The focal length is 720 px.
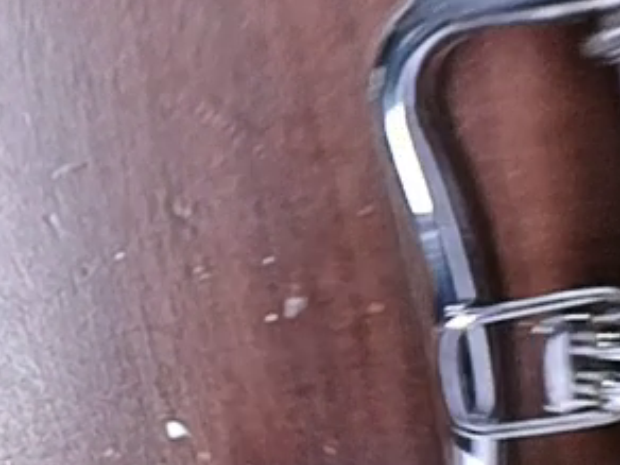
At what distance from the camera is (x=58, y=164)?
0.320ft

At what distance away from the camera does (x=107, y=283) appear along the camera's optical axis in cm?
10.2

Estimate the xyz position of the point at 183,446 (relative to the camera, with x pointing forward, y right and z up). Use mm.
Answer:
(109, -20, -34)

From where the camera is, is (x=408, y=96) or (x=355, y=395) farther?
(x=355, y=395)

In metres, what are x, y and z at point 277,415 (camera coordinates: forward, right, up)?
(0.109, -0.005, -0.028)

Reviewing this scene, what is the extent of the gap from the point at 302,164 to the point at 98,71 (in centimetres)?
3.1

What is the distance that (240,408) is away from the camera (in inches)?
4.28

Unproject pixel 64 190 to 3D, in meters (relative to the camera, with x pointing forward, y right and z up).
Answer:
(0.098, -0.035, 0.006)

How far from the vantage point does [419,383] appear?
0.11 m

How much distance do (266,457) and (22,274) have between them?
48mm

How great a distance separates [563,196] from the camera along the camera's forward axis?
105mm

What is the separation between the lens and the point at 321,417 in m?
0.11

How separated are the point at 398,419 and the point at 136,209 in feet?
0.17

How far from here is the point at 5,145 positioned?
9.6 cm

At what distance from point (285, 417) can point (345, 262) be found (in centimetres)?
2.6

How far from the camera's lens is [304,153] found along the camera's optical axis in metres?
0.10

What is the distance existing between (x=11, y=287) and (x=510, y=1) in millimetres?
80

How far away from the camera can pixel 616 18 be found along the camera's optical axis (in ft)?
0.24

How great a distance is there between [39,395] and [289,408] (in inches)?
1.55
